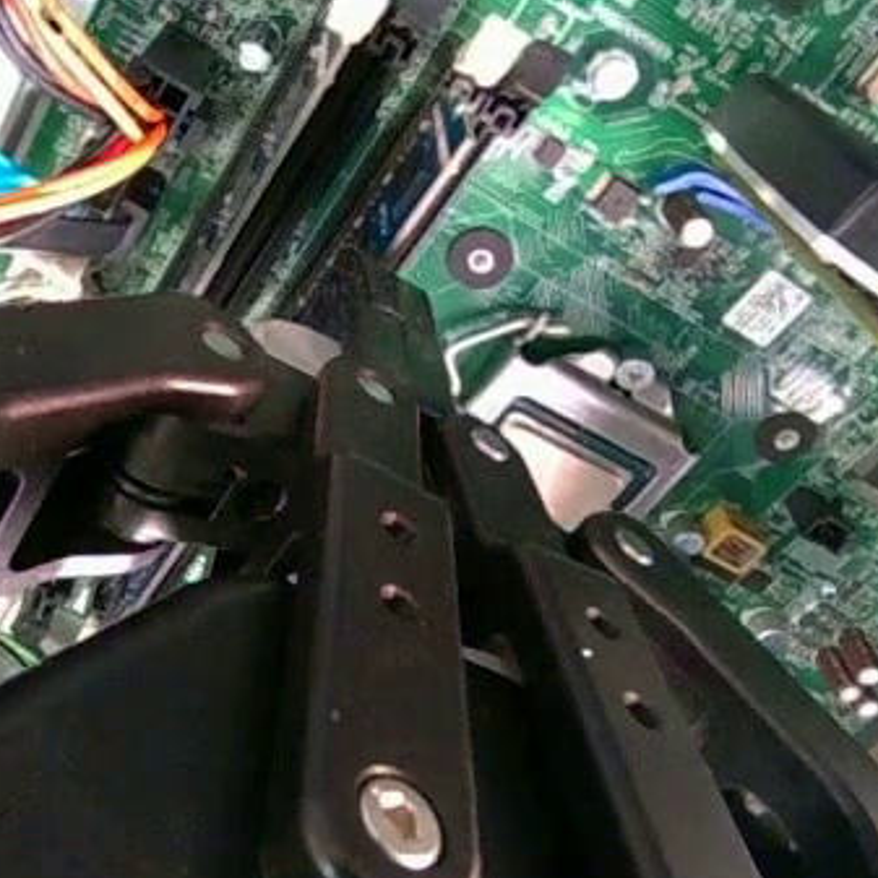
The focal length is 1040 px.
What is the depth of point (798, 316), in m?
0.19
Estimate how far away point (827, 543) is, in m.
0.21
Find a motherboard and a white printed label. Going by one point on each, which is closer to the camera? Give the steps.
Motherboard: pixel (392, 50), depth ≈ 15.7 cm
White printed label: pixel (775, 303), depth ≈ 19.1 cm
Comparison: 15.7 < 19.1
Closer to the camera: motherboard
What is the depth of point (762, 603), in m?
0.23
